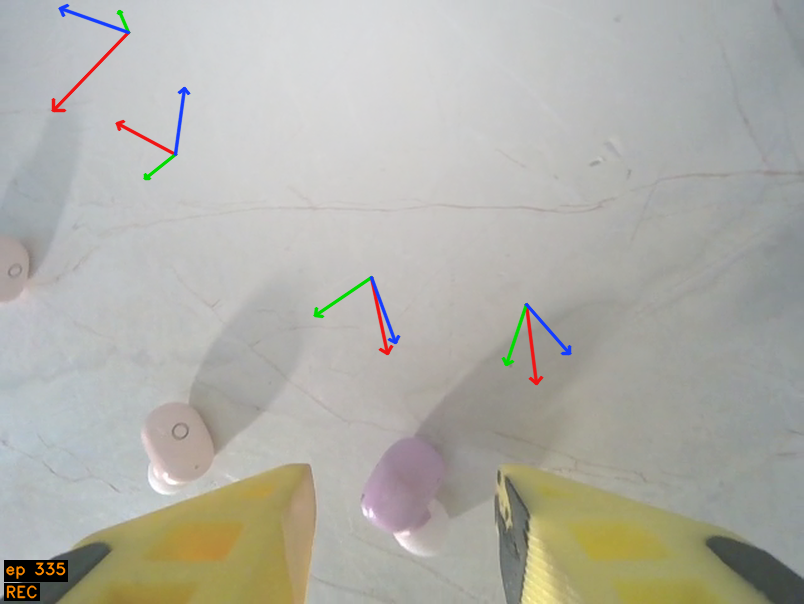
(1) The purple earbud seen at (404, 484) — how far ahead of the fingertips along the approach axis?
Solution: 0.5 inches.
